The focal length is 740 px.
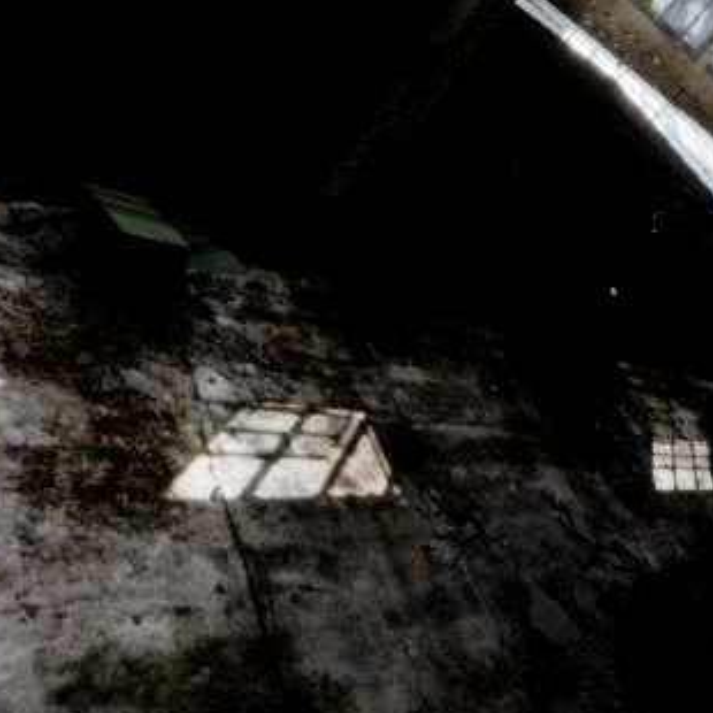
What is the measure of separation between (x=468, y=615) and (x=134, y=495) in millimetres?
3700

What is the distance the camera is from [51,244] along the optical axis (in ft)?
26.1

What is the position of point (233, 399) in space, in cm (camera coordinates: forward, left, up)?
(805, 126, -48)

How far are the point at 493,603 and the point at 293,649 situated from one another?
276 cm

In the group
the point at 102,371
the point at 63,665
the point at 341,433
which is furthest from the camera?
the point at 341,433

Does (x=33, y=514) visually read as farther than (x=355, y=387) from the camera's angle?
No

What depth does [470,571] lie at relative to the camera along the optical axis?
27.1 ft

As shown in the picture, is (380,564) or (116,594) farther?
(380,564)

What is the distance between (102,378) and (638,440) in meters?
9.97

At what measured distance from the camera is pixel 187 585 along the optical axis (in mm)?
6239

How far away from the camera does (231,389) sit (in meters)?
8.12

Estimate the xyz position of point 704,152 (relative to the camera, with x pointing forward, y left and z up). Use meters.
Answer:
(14.26, -7.02, 4.06)

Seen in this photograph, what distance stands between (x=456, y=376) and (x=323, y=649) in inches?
214

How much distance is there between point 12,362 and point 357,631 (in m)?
3.90

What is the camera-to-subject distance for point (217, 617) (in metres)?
6.18

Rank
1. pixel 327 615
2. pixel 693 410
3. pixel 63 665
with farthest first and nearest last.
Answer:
pixel 693 410 > pixel 327 615 > pixel 63 665

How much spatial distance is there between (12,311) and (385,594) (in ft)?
14.5

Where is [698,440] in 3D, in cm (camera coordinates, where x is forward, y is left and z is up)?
(1524, -750, -186)

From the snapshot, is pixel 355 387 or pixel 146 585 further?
pixel 355 387

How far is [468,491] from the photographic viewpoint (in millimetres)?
9272

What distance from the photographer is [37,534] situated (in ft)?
19.3

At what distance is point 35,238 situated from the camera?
7938mm

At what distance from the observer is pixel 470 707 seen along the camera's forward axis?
6945mm
